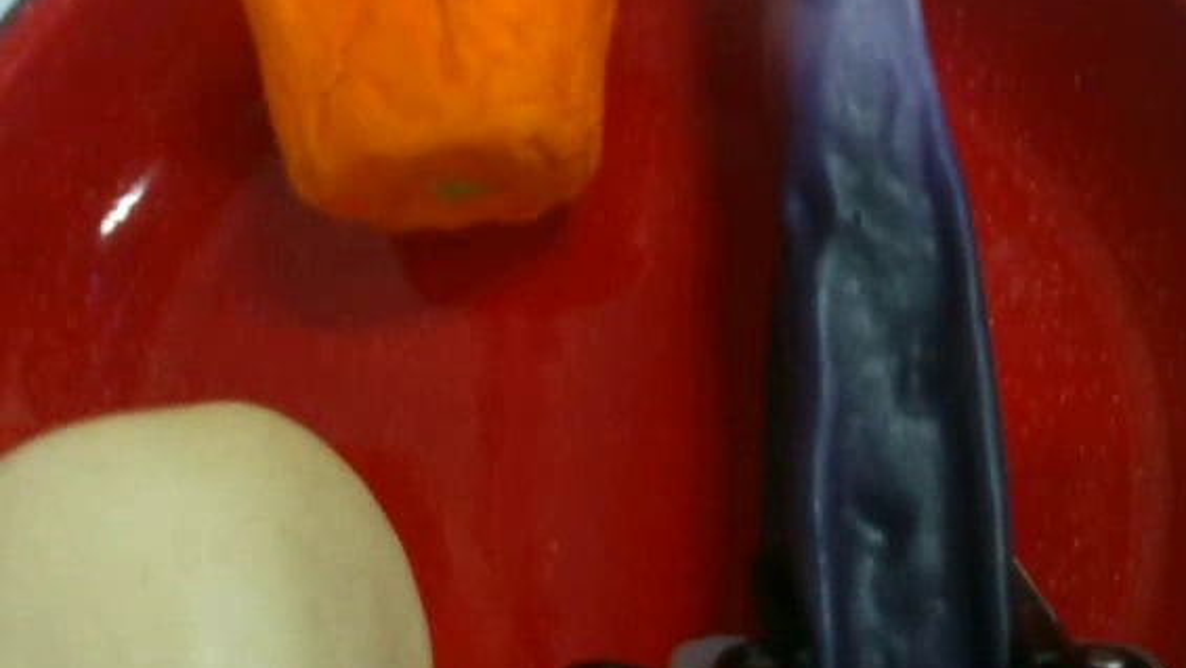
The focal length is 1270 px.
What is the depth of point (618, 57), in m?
0.233
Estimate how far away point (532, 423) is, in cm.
22.6
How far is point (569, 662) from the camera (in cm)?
21.9
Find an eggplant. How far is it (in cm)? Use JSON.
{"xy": [888, 479], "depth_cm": 15.3}
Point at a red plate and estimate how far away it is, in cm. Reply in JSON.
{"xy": [538, 389], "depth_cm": 22.6}
